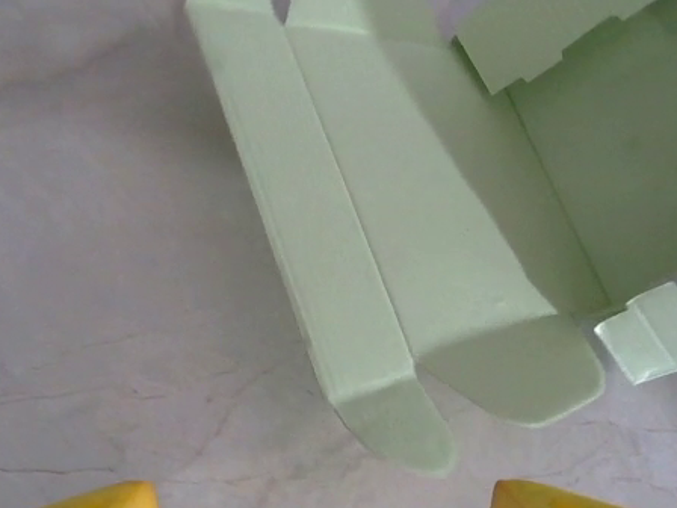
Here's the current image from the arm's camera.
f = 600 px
The distance from the camera to pixel column 254, row 407 is 0.210 m.
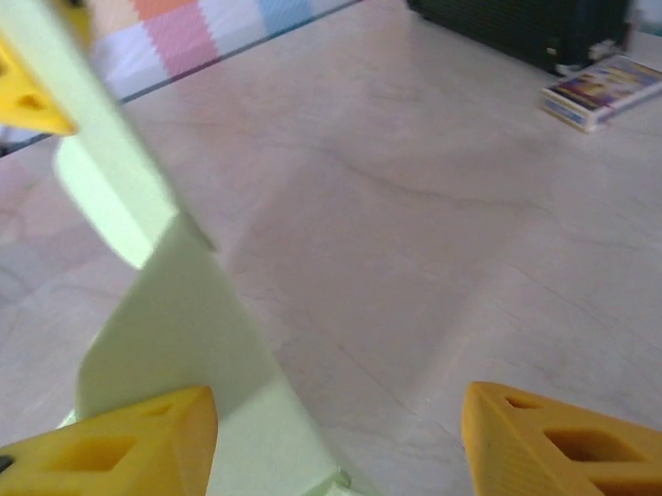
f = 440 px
The distance from the camera to pixel column 557, row 122 is 0.385 m.
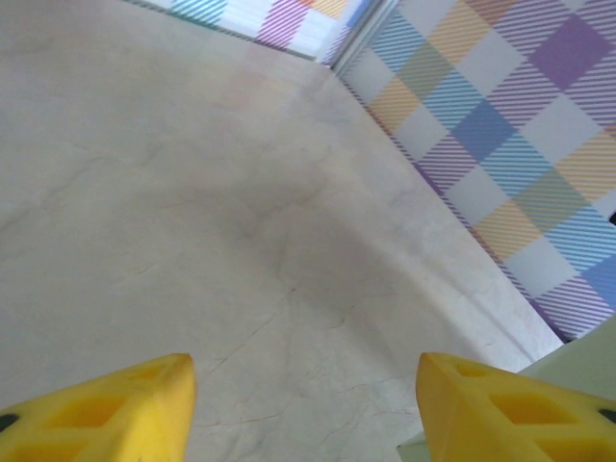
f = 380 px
The distance from the camera to pixel column 86, row 241 is 0.242 m.
